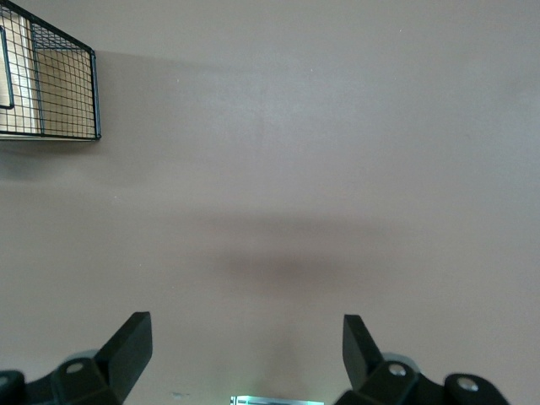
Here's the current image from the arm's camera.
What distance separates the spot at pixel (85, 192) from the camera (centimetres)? 61.5cm.
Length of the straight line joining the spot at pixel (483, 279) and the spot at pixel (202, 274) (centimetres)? 54.4cm.
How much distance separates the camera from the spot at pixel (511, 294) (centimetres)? 62.8cm.
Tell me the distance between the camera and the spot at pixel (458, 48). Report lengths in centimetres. 55.8cm.
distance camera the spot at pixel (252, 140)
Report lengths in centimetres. 59.1cm.
